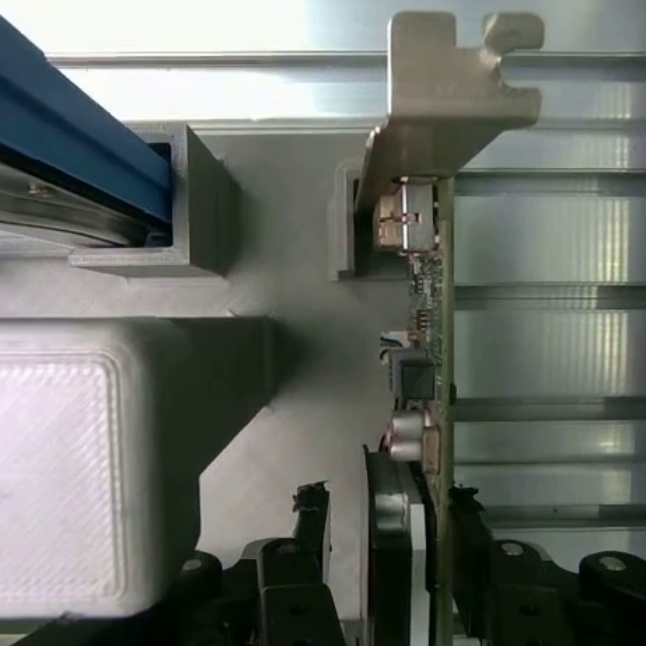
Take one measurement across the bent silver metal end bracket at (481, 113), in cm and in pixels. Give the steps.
Actual span: about 1.9 cm
Edge pixels: (388, 109), (538, 116)
Span in the image = sqrt((538 - 388)^2 + (116 - 109)^2) = 150 px
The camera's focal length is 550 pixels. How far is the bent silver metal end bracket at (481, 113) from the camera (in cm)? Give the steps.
Distance = focal length * actual span / span in the image = 550 * 1.9 / 150 = 7.0 cm
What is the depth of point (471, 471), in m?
0.199
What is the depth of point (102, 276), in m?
0.188
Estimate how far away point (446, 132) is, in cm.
7.5
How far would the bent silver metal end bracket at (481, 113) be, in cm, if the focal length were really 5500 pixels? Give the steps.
Distance = focal length * actual span / span in the image = 5500 * 1.9 / 150 = 69.7 cm
